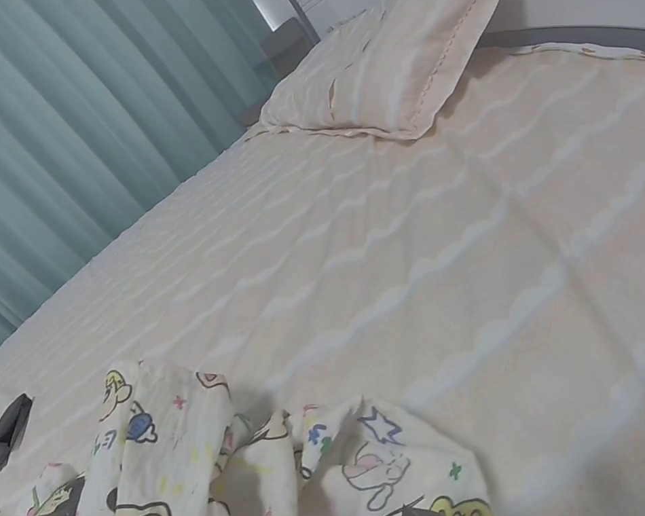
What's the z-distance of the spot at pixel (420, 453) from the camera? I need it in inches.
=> Depth: 5.5 inches.
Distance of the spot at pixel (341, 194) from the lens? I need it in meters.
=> 0.432 meters from the camera.
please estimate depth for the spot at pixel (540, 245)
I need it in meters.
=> 0.236 meters or so.
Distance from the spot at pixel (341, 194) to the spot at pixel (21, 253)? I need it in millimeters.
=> Estimated: 1513 millimeters.
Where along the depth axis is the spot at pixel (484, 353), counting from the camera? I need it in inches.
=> The depth is 7.5 inches.
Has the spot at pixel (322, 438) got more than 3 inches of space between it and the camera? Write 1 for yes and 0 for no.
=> 1
